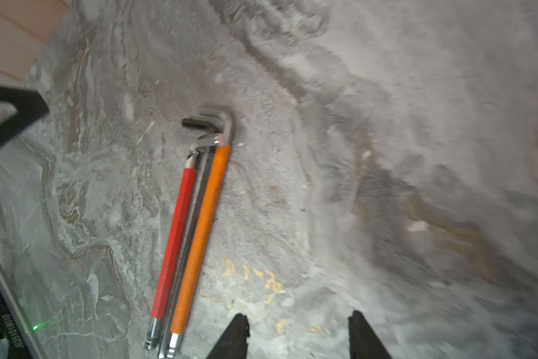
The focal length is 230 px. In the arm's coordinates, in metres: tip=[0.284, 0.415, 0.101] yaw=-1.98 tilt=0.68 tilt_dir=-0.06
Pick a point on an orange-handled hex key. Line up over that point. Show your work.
Orange-handled hex key: pixel (220, 139)
Spot straight below the gripper: (321, 284)
Error right in the picture ≈ -0.091 m
Error up in the picture ≈ 0.119 m
Picture right, in the arm's axes = (cos(yaw), sin(yaw)) = (cos(-1.98), sin(-1.98)) = (-0.398, -0.917)
Picture up, in the arm's axes = (-sin(yaw), cos(yaw)) = (0.917, -0.398)
Move = error right × picture right + error up × picture up = -0.091 × (-0.398, -0.917) + 0.119 × (0.917, -0.398) = (0.145, 0.036) m
Goal = tip + move = (0.284, 0.415) + (0.145, 0.036) = (0.429, 0.451) m
Length of the move = √(0.145² + 0.036²) = 0.149 m
Lined up already (within 0.02 m)? 0.149 ≥ 0.02, so no
